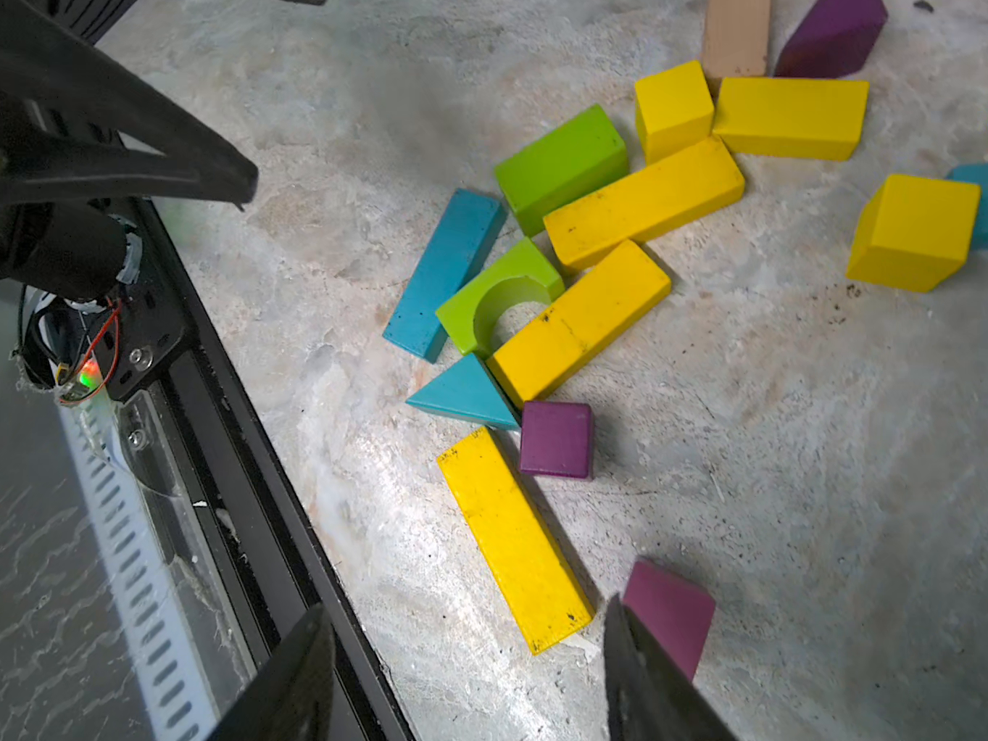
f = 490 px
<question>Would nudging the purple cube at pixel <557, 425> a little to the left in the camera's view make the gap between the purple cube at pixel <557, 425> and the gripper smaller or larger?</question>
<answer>Smaller.</answer>
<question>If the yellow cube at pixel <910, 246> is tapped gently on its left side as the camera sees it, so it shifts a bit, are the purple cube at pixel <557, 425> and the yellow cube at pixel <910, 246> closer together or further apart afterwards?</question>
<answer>Further apart.</answer>
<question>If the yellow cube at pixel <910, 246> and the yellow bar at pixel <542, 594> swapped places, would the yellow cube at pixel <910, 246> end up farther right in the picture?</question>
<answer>No.</answer>
